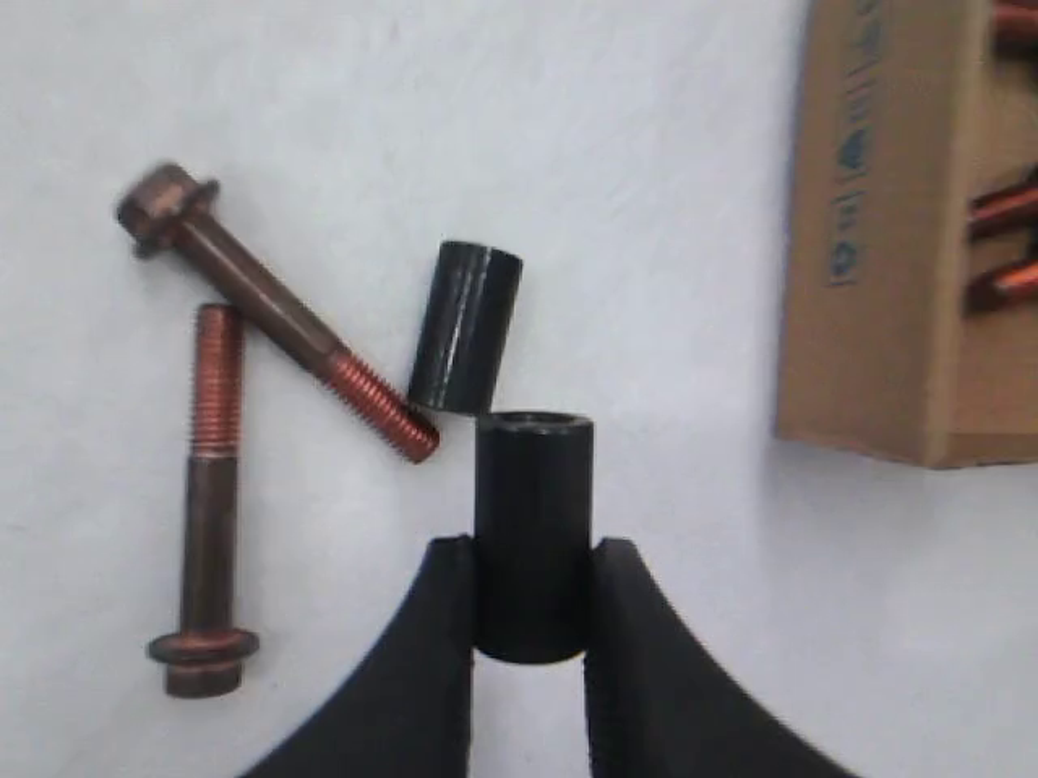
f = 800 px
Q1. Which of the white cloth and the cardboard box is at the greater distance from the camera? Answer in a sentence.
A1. The white cloth is the more distant one.

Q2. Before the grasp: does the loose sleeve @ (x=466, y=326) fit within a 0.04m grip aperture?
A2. Yes

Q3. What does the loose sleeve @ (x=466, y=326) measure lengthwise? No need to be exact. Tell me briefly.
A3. Approximately 0.03m.

